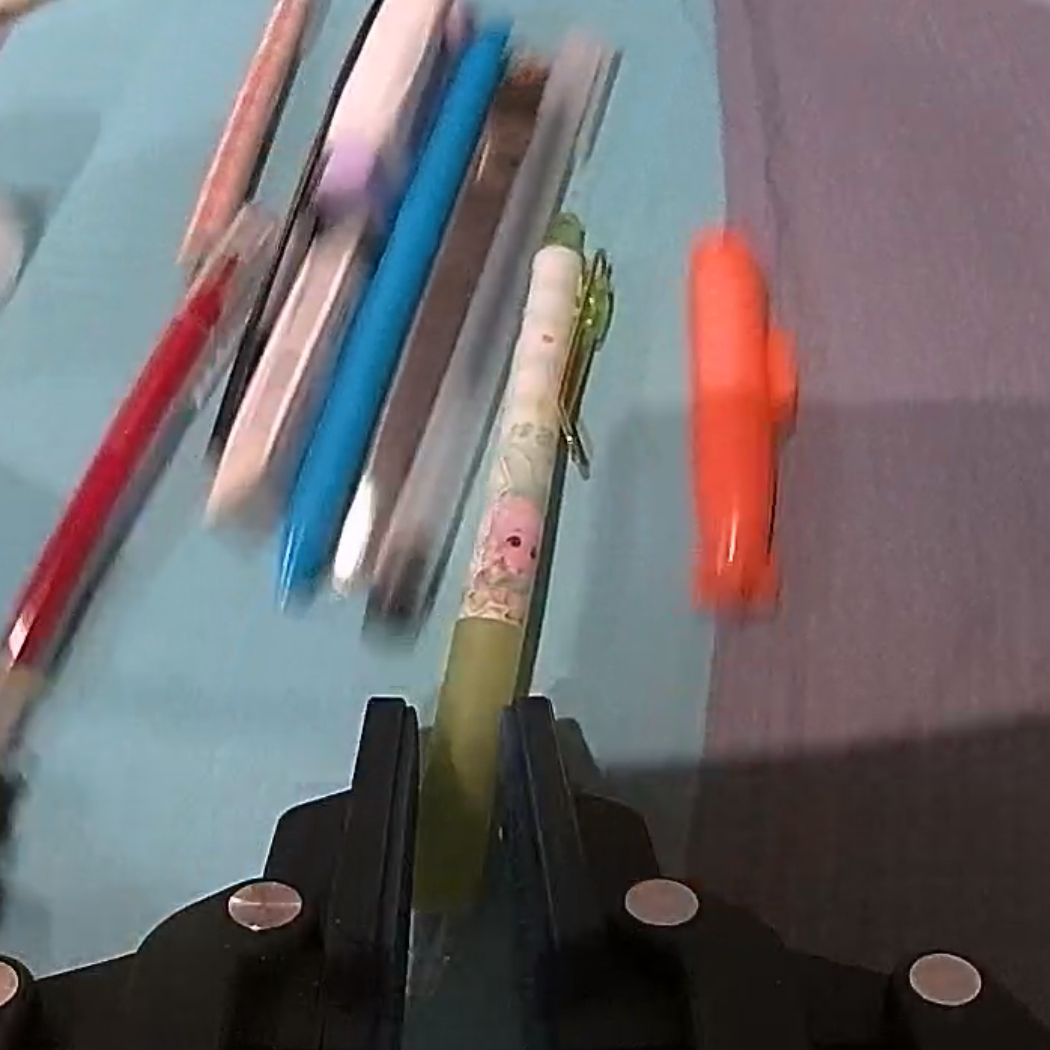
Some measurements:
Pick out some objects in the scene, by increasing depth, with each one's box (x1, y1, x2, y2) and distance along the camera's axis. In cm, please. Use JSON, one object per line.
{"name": "orange highlighter", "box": [689, 229, 797, 611], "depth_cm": 14.6}
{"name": "blue pen", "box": [278, 23, 508, 603], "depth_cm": 15.9}

